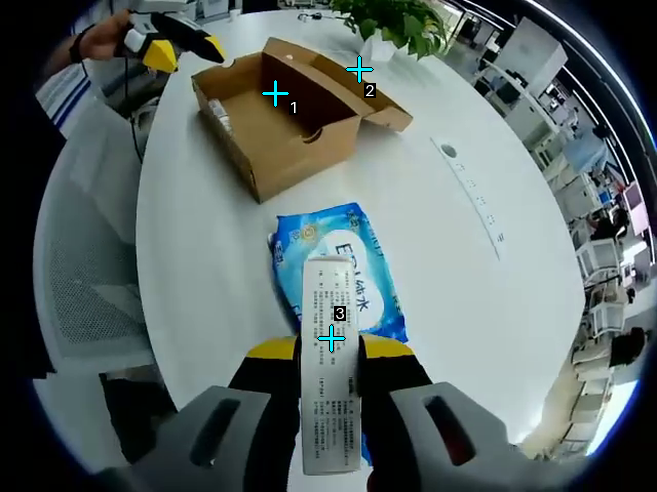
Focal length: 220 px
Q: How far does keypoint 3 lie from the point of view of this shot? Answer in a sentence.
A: In this image, the depth of keypoint 3 is roughly 9.4 cm.
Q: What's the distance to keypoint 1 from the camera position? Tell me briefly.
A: Looking through the camera, keypoint 1 is about 35.6 cm away.
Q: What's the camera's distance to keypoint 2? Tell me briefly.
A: The camera's distance to keypoint 2 comes out to 46.5 cm.
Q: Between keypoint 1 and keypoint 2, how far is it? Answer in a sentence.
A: A straight line from keypoint 2 to keypoint 1 would be 29.3 cm long.
